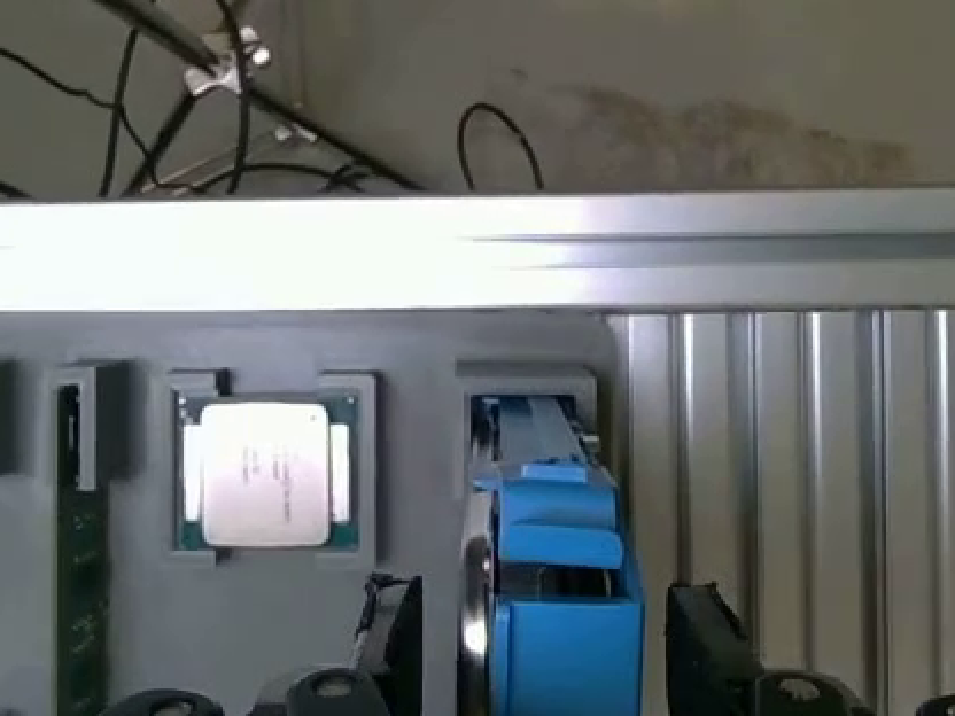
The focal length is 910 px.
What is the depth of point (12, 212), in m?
0.28
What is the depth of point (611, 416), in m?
0.28
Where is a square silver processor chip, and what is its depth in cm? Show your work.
Pixel: (255, 457)
Endpoints: (184, 475), (331, 475)
Size in pixels = 331 - 184 = 147 px
True size ≈ 4.4 cm
Distance = focal length * true size / size in pixels = 910 * 4.4 / 147 = 27.2 cm
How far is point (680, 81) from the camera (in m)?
1.14
